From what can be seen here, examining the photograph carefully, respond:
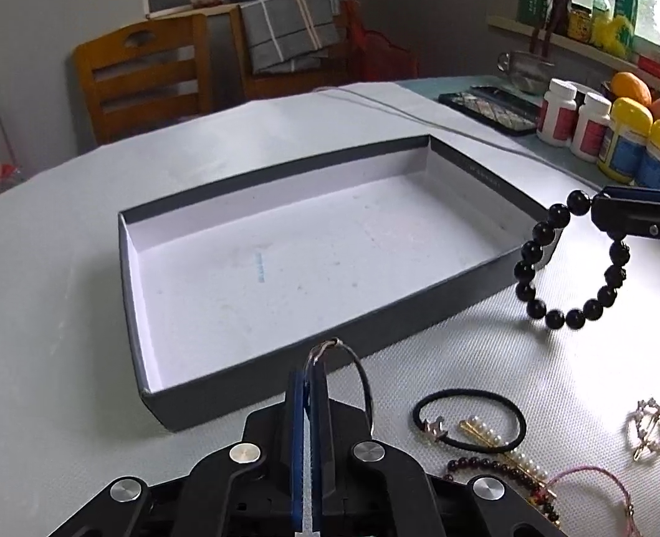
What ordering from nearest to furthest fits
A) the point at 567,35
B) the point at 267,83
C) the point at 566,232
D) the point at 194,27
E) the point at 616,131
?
the point at 566,232 → the point at 616,131 → the point at 567,35 → the point at 194,27 → the point at 267,83

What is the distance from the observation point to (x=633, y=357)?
204 mm

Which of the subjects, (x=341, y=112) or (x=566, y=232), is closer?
(x=566, y=232)

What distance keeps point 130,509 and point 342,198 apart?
0.30 meters

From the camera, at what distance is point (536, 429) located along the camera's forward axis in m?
0.17

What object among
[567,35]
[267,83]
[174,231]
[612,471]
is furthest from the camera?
[267,83]

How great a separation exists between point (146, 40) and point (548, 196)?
3.711 ft

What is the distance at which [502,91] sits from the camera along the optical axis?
0.63 m

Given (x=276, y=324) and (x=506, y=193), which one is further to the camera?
(x=506, y=193)

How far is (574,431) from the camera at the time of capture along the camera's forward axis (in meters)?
0.17

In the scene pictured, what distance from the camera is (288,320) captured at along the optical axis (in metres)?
0.23

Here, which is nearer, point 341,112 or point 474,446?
point 474,446

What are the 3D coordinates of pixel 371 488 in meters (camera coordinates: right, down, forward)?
(0.009, 0.045, 0.069)

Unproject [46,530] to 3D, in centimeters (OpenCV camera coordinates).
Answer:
(-14.4, 13.4, 12.1)

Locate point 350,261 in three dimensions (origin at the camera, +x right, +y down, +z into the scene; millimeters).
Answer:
(15, -5, 271)

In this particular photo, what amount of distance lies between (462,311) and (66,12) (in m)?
1.27

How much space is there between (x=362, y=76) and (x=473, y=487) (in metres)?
1.25

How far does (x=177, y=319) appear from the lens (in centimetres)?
23.0

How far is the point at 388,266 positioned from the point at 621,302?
0.20 metres

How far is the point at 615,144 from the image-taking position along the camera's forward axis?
1.237 feet

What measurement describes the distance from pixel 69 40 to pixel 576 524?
1387 mm

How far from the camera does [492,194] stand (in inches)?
12.05

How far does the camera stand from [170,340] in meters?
0.22
